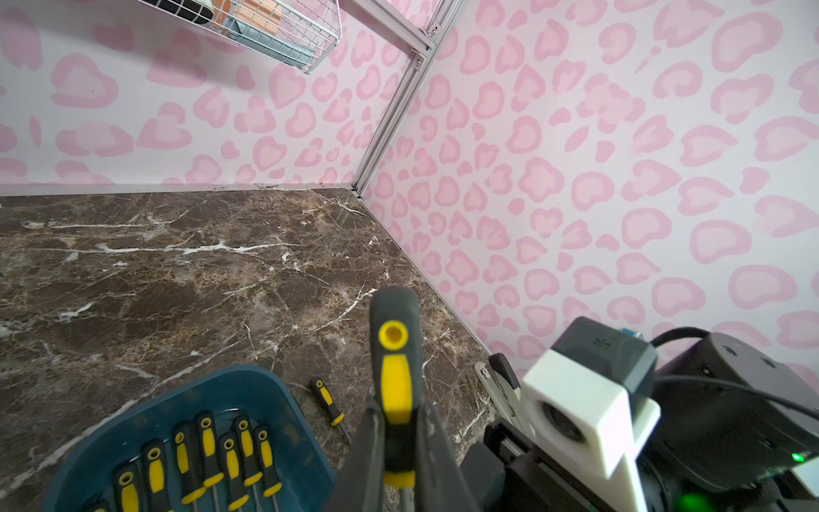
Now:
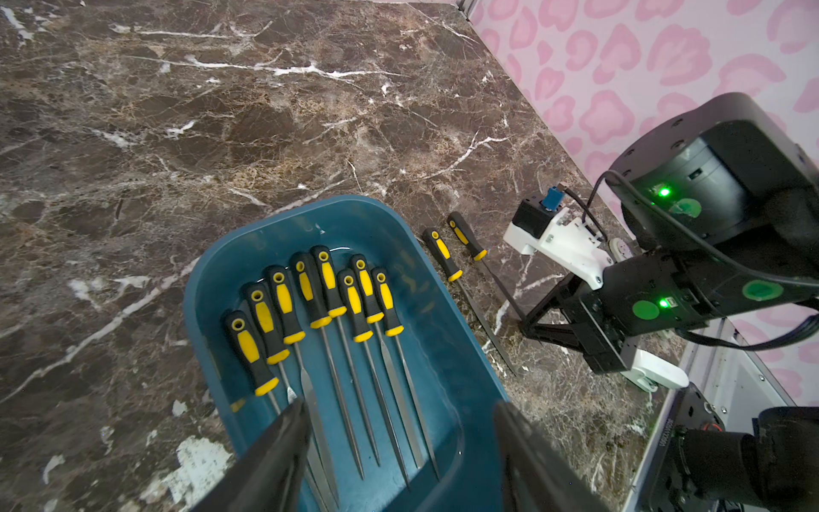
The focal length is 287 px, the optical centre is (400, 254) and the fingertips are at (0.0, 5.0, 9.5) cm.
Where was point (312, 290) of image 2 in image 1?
[189, 461]
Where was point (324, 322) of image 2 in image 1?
[197, 494]
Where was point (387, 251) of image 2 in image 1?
[270, 408]
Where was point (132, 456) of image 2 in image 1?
out of view
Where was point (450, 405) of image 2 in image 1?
out of view
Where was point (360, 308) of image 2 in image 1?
[238, 472]
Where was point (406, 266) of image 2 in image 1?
[288, 418]
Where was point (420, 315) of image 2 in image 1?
[299, 468]
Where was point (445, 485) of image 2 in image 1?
out of view
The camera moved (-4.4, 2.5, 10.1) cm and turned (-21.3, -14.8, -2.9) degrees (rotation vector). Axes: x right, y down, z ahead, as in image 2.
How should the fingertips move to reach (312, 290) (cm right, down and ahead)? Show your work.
Match in image 1: (189, 461)
Lens distortion: small, but non-square pixels can throw off triangulation
Depth ≈ 24.1 cm
Right of the camera ≈ -7.3 cm
Down from the camera ≈ 2.8 cm
From the fingertips = (right, down, depth) − fingertips = (-7.3, 2.8, 24.1) − (0.0, 5.0, 9.5) = (-7.3, -2.2, 14.6) cm
Between the fingers? no
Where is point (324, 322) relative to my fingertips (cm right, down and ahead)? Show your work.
Match in image 1: (197, 494)
Lens distortion: small, but non-square pixels can throw off triangulation
Depth ≈ 23.8 cm
Right of the camera ≈ -6.3 cm
Down from the camera ≈ 5.2 cm
From the fingertips = (right, down, depth) − fingertips = (-6.3, 5.2, 23.8) − (0.0, 5.0, 9.5) = (-6.3, 0.2, 14.3) cm
Between the fingers? no
